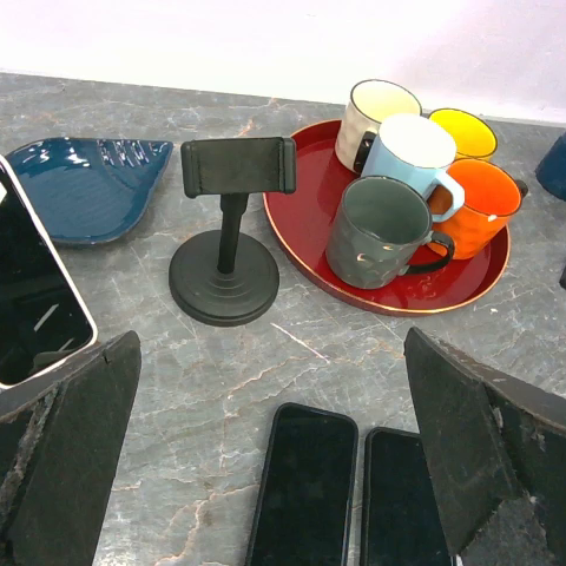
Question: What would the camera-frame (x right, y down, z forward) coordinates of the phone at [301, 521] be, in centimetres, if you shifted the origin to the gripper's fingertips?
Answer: [2.0, 16.6, 20.8]

